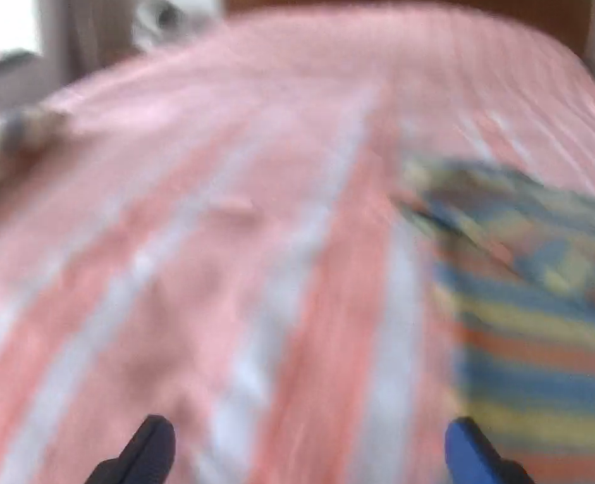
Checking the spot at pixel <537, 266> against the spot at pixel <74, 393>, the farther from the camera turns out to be the spot at pixel <537, 266>.
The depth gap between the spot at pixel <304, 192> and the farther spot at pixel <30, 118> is 2.6 in.
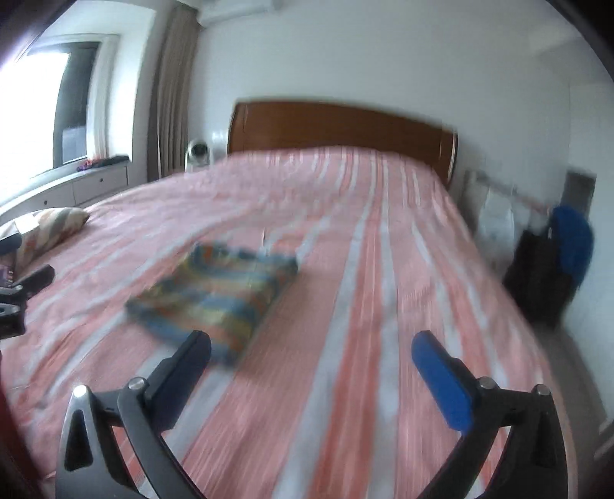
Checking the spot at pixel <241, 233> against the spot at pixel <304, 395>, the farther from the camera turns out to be the spot at pixel <241, 233>.
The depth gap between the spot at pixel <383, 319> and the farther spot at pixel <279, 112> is 48.3 in.
